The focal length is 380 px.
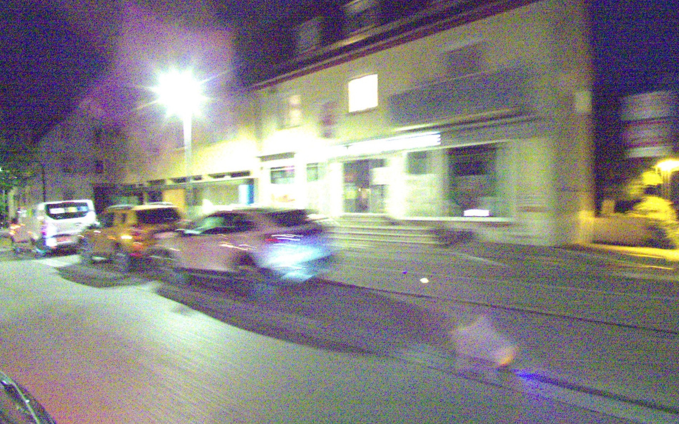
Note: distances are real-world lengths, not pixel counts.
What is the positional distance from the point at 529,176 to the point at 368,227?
199 inches

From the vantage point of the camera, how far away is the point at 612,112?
20478mm

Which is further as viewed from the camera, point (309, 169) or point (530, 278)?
point (309, 169)

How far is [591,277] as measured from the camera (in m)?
6.55

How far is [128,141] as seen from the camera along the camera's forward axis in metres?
27.6

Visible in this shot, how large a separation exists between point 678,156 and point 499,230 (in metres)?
14.2

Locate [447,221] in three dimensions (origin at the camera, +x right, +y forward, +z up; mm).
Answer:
(3488, 12503, -299)

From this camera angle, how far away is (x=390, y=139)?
13.4 meters

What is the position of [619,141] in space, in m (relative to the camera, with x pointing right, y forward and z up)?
(14.55, 20.27, 3.56)

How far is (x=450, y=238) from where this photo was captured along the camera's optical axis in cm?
1150

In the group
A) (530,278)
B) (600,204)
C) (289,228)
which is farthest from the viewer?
(600,204)

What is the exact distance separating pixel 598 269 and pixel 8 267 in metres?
14.9

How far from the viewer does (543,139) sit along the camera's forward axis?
422 inches

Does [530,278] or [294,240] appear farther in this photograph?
[530,278]

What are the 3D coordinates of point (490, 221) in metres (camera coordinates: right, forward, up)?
(4.57, 11.70, -0.29)

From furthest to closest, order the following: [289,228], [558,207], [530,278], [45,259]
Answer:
1. [45,259]
2. [558,207]
3. [530,278]
4. [289,228]

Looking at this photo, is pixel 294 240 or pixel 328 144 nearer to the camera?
pixel 294 240

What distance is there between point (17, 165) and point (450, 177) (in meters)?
22.3

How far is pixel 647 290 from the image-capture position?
5.57 m

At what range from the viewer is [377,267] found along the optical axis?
821 centimetres

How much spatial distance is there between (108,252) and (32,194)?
30.2 metres

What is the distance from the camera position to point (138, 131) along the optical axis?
2640cm

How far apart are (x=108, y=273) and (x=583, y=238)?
17151 millimetres
